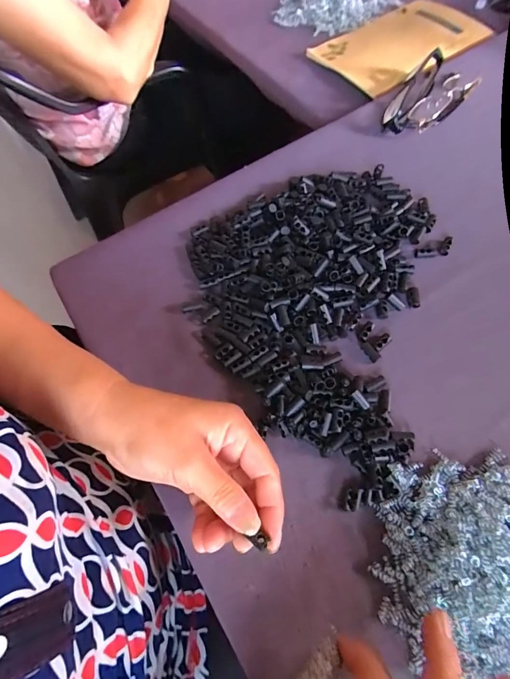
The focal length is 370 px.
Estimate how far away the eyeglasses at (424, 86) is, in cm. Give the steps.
Endpoints: (443, 56), (381, 128)
Real span ≈ 11.1 cm
Span in pixels = sqrt((443 - 381)^2 + (128 - 56)^2) = 95 px
Distance = focal length * real span / span in pixels = 370 * 11.1 / 95 = 43.2 cm
